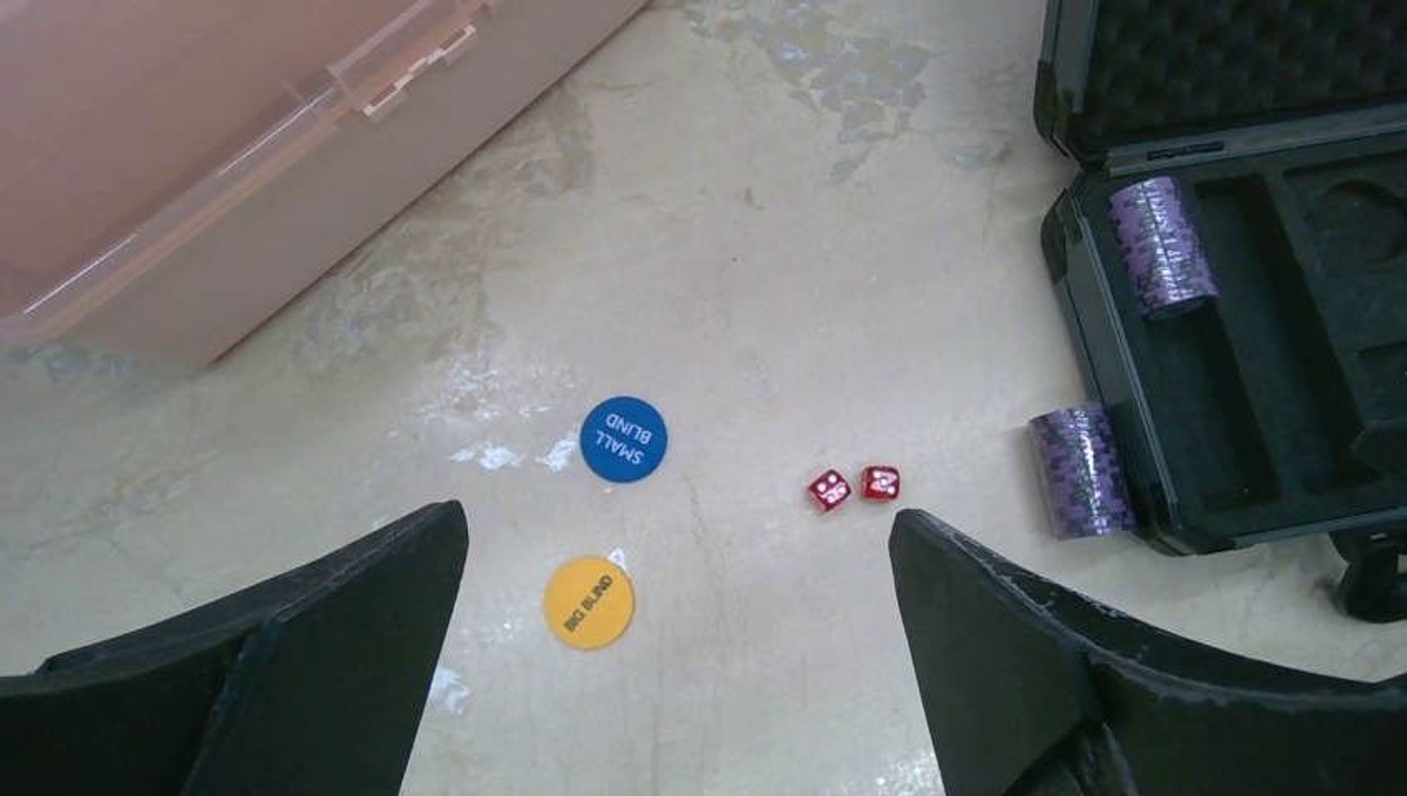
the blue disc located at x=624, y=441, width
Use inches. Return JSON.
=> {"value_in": 2.0}
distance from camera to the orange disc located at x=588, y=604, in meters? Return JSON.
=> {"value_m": 0.384}
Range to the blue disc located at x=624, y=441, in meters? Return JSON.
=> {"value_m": 0.405}
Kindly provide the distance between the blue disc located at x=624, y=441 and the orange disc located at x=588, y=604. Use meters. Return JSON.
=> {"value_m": 0.090}
